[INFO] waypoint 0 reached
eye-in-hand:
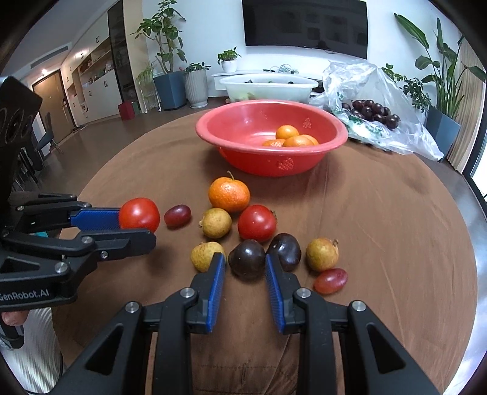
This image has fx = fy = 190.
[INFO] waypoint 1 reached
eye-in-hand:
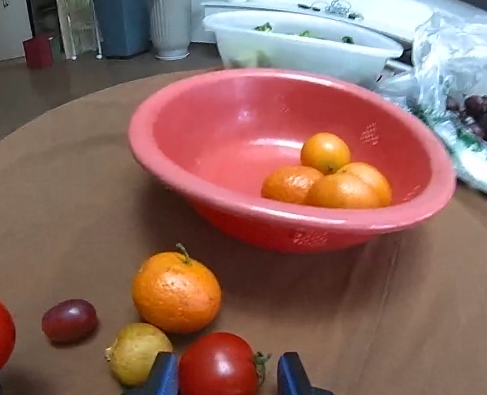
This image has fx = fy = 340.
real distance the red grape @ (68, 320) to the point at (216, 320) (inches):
2.8
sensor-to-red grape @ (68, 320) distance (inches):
5.1
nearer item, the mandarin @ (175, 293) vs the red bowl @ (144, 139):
mandarin
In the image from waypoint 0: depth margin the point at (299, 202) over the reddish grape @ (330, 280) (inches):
2.9
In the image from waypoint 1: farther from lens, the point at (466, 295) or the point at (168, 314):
point at (466, 295)
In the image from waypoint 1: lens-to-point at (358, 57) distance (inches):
11.7
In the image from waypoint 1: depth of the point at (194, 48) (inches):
96.2
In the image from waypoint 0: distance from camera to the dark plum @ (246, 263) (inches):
4.8
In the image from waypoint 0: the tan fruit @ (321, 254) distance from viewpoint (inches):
4.9
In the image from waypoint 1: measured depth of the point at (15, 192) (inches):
9.1
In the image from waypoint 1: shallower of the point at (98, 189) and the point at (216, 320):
point at (216, 320)
